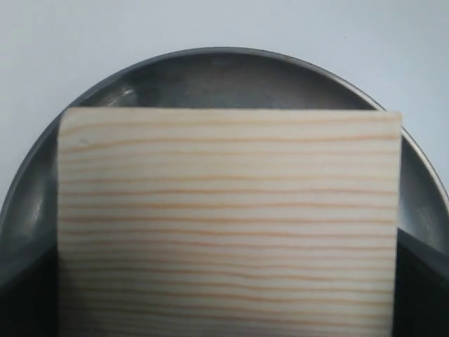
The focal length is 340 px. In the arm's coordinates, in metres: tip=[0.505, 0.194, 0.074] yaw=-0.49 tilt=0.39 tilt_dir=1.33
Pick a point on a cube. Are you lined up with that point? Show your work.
Cube: at (227, 218)
Going straight down, the gripper lands at: (228, 251)
Error right in the image ≈ 0.002 m
Error up in the image ≈ 0.019 m
Image right, in the arm's axes = (cos(yaw), sin(yaw)) = (cos(-0.49), sin(-0.49)) = (0.882, -0.471)
Image up, in the arm's axes = (-sin(yaw), cos(yaw)) = (0.471, 0.882)
Move = error right × image right + error up × image up = 0.002 × (0.882, -0.471) + 0.019 × (0.471, 0.882) = (0.011, 0.016) m
Goal = tip + move = (0.505, 0.194) + (0.011, 0.016) = (0.516, 0.210) m
Distance to move = √(0.011² + 0.016²) = 0.019 m
Lined up (within 0.02 m)? 0.019 < 0.02, so yes
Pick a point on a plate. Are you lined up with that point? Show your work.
Plate: at (210, 73)
Going straight down, the gripper lands at: (228, 251)
Error right in the image ≈ -0.019 m
Error up in the image ≈ 0.084 m
Image right, in the arm's axes = (cos(yaw), sin(yaw)) = (cos(-0.49), sin(-0.49)) = (0.882, -0.471)
Image up, in the arm's axes = (-sin(yaw), cos(yaw)) = (0.471, 0.882)
Move = error right × image right + error up × image up = -0.019 × (0.882, -0.471) + 0.084 × (0.471, 0.882) = (0.023, 0.083) m
Goal = tip + move = (0.505, 0.194) + (0.023, 0.083) = (0.528, 0.277) m
Distance to move = √(0.023² + 0.083²) = 0.086 m
Lined up (within 0.02 m)? 0.086 ≥ 0.02, so no
